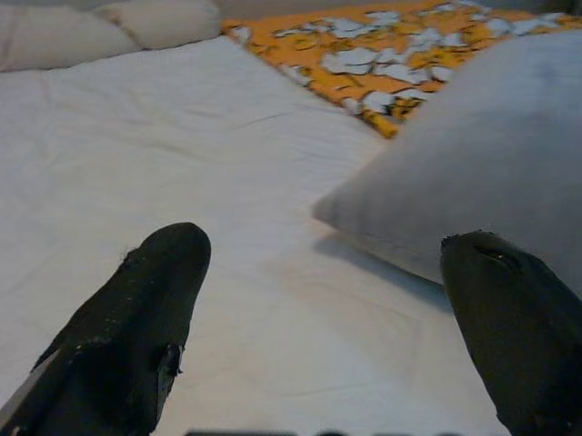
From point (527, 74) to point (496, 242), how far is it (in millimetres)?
296

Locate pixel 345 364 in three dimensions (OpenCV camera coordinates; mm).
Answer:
(39, 110, 286)

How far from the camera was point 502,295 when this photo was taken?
75 millimetres

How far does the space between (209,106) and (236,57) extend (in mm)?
271

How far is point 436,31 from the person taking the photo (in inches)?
38.11

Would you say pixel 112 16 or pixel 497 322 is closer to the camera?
pixel 497 322

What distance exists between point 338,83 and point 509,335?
2.266 feet

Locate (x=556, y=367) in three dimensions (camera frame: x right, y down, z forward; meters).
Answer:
(0.043, 0.024, 0.062)

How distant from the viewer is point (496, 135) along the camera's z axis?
0.269m

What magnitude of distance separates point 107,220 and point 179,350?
40.0 centimetres

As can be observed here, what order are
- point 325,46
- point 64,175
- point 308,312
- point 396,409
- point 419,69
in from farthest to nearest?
point 325,46 → point 419,69 → point 64,175 → point 308,312 → point 396,409

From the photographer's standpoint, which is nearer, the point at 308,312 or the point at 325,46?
the point at 308,312

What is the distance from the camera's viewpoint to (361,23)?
106.2 cm

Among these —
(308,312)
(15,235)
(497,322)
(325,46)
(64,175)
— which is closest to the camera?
(497,322)

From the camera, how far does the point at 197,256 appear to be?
0.308 ft

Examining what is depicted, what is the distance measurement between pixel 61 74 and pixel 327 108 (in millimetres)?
627

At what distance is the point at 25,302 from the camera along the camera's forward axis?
0.342 m

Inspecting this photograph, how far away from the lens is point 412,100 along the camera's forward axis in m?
0.619

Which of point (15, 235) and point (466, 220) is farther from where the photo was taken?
point (15, 235)

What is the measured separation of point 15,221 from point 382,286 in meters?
0.422

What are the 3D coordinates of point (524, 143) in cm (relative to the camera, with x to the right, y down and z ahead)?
(15.9, -5.4, 25.6)

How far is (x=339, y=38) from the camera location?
940 millimetres

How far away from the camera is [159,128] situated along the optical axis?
0.615m
